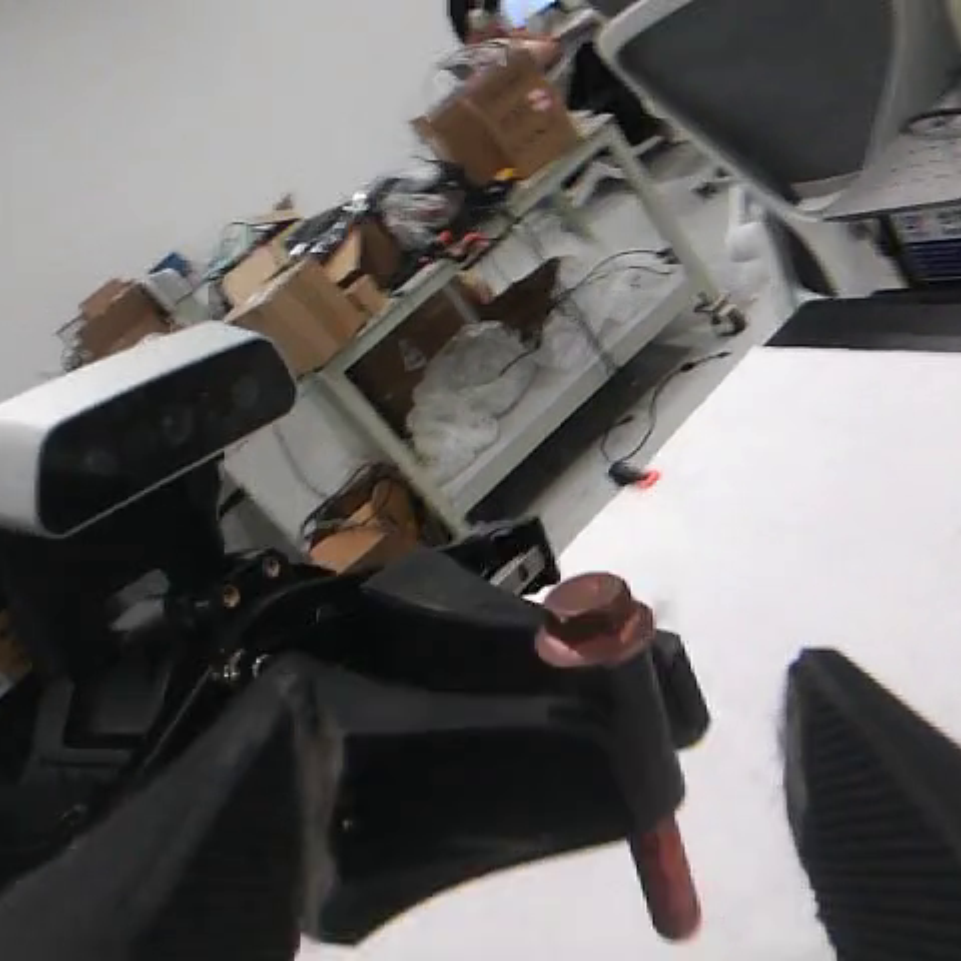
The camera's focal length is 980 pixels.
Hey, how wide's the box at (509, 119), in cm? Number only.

27.6

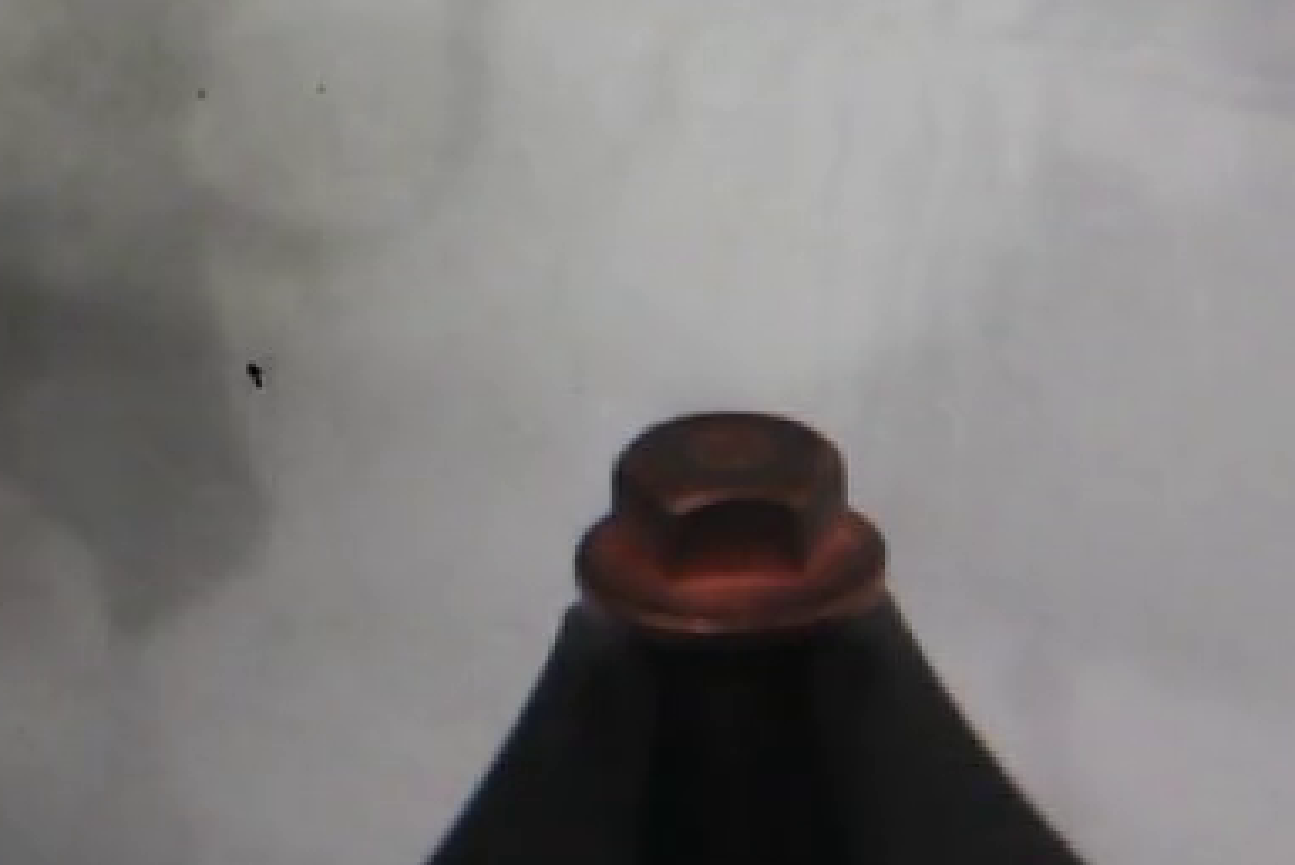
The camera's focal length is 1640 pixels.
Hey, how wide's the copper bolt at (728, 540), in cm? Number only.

1.8

